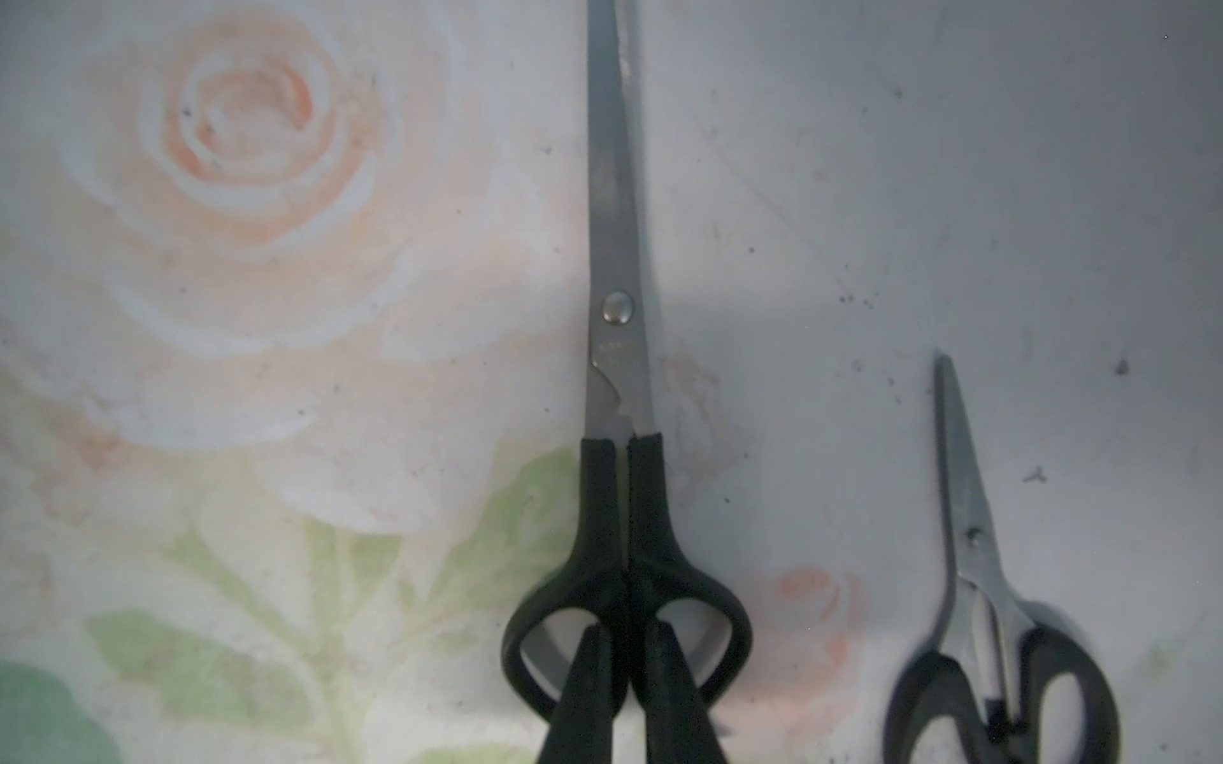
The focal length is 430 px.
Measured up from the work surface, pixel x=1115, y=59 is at 0 cm.
